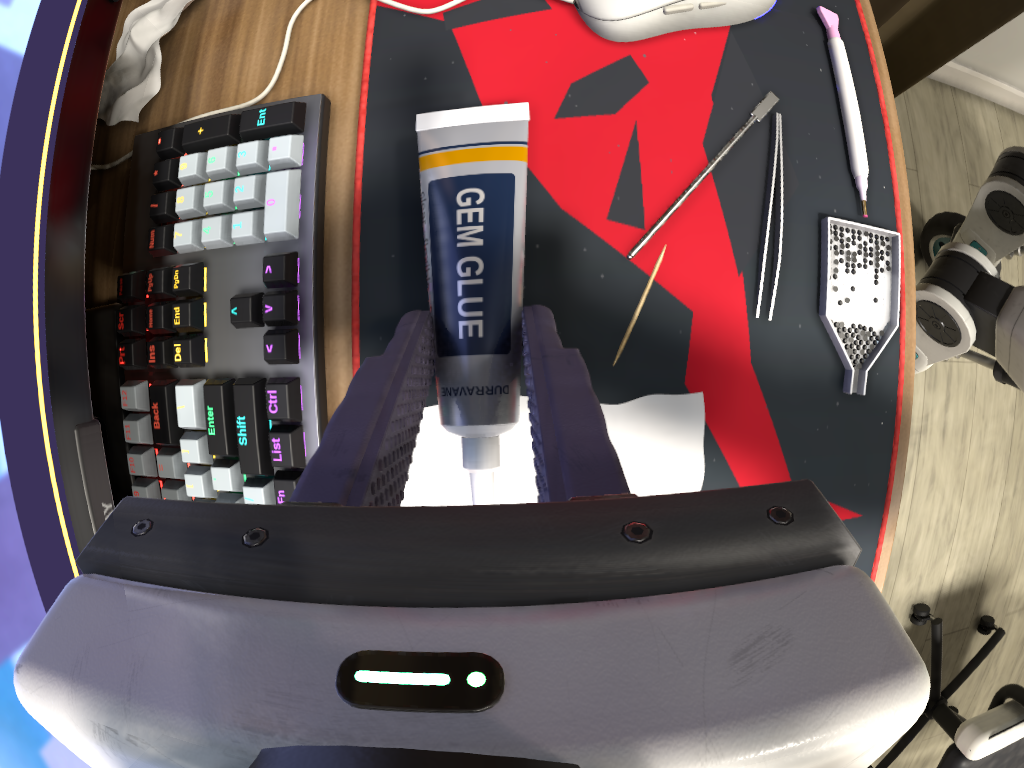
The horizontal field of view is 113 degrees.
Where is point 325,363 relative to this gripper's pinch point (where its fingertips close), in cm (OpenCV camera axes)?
(-8.3, 0.9, 5.1)

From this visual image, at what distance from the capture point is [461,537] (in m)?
0.073

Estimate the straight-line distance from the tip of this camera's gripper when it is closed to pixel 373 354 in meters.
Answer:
0.072

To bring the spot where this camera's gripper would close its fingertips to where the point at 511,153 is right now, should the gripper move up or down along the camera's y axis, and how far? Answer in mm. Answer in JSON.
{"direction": "up", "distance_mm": 76}

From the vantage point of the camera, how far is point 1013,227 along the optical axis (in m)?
0.509

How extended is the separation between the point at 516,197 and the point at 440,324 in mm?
59

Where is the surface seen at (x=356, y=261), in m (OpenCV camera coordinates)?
(-0.078, -0.062, 0.247)

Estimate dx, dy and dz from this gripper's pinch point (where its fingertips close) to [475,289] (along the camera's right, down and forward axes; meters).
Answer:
(0.000, -0.016, -0.016)

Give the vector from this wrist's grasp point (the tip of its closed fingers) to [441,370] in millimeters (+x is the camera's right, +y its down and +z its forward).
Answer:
(-13, 14, -13)

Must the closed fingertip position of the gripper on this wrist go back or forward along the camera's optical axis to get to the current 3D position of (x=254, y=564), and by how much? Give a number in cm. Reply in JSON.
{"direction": "back", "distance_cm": 14.0}

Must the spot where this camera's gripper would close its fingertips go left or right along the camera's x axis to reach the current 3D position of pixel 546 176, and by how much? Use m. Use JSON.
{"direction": "right", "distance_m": 0.030}

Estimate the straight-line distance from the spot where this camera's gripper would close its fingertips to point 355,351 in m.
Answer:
0.079

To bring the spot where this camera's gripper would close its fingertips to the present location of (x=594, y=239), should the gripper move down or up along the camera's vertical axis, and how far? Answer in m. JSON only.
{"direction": "up", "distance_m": 0.050}

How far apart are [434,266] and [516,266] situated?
0.105ft

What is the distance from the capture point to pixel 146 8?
0.768 ft

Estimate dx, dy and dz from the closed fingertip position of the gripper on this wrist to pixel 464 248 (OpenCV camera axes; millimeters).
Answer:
(-4, -32, -14)

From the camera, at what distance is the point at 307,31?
24.0 centimetres

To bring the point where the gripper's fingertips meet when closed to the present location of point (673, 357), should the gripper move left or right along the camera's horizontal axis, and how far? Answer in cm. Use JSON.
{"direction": "right", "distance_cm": 9.2}

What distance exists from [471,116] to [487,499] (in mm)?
161

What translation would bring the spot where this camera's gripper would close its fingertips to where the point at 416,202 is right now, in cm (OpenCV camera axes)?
(-3.4, -7.1, 3.6)
